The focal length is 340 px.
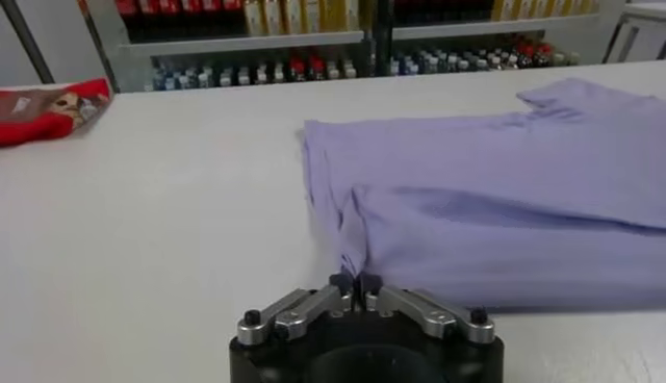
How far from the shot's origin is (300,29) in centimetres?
127.0

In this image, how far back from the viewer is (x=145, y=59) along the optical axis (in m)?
1.362

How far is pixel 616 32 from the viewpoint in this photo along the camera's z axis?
1.315 m

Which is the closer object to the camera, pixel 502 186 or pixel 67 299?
pixel 67 299

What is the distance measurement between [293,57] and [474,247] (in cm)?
138.6

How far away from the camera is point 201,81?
1.307 metres

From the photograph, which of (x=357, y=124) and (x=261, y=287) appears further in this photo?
(x=357, y=124)

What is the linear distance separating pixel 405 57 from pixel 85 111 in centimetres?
132.3

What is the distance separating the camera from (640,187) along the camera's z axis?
1.063ft

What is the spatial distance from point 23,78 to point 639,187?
95.26 inches

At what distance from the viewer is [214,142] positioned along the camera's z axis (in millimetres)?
441

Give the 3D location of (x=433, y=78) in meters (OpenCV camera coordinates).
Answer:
(0.178, -0.210, 0.607)

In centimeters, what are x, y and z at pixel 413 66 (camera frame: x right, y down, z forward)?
(33.4, -54.3, 142.2)

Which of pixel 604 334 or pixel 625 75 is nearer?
pixel 604 334

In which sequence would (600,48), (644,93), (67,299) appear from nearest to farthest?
1. (67,299)
2. (644,93)
3. (600,48)

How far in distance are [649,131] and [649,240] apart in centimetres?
22.6

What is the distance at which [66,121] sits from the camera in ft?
1.431

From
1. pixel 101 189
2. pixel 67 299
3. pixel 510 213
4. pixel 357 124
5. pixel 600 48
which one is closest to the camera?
pixel 67 299

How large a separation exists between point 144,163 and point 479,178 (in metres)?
0.377

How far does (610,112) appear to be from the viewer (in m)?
0.457

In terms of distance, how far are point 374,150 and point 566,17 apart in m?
1.465

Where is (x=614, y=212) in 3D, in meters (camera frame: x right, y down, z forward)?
(0.246, 0.014, 0.298)

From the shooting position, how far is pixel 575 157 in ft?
1.232
